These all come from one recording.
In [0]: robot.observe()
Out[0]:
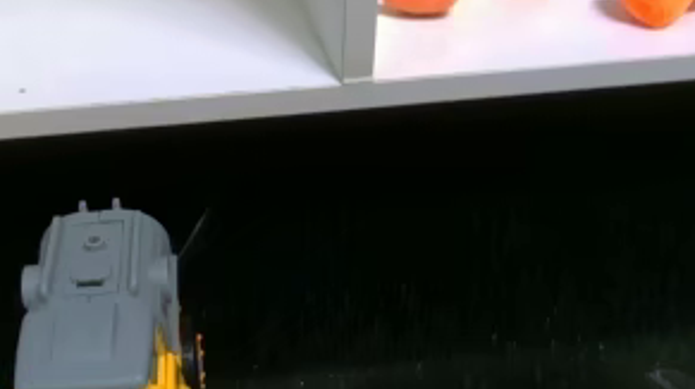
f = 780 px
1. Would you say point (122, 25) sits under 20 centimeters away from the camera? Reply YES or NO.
NO
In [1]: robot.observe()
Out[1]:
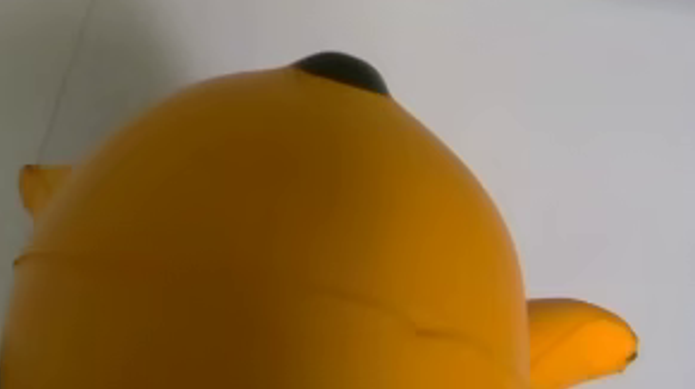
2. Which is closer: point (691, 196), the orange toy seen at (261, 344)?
the orange toy seen at (261, 344)
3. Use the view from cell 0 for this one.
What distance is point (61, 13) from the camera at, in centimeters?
approximately 35.0 centimeters
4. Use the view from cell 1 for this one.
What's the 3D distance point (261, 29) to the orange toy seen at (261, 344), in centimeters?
approximately 16.4 centimeters
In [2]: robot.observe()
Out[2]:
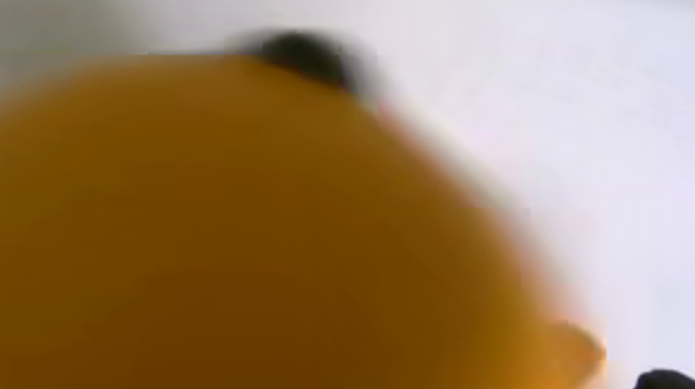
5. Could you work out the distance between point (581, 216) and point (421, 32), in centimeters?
approximately 5.5 centimeters
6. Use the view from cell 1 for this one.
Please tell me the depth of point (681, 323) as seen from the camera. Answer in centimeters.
approximately 20.2 centimeters
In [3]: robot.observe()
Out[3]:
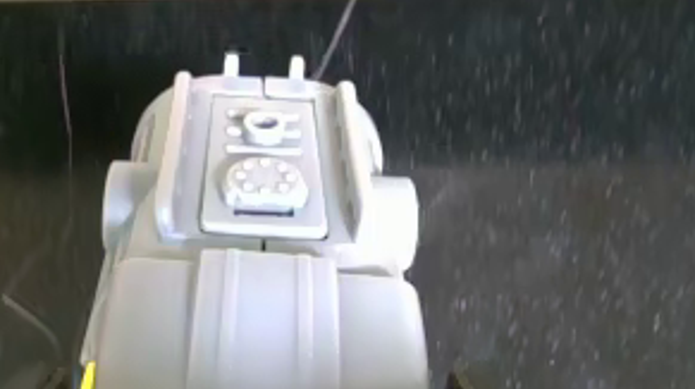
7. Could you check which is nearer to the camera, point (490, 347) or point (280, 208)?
point (280, 208)
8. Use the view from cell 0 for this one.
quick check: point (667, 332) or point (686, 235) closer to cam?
point (667, 332)
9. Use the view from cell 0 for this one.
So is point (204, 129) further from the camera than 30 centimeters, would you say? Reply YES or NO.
YES
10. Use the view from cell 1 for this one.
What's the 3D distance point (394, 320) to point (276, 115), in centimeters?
approximately 2.3 centimeters
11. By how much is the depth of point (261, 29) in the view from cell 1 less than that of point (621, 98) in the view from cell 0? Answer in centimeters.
28.2 centimeters
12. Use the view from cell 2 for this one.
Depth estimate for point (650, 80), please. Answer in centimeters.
approximately 19.3 centimeters
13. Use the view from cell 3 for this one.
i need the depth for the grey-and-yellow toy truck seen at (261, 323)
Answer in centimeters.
approximately 8.6 centimeters
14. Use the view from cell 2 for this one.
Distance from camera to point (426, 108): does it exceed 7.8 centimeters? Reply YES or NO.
YES
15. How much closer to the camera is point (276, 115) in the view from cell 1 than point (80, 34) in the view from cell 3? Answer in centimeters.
18.9 centimeters
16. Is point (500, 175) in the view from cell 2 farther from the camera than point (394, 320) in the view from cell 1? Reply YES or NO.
YES
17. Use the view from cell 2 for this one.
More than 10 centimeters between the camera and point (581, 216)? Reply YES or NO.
YES
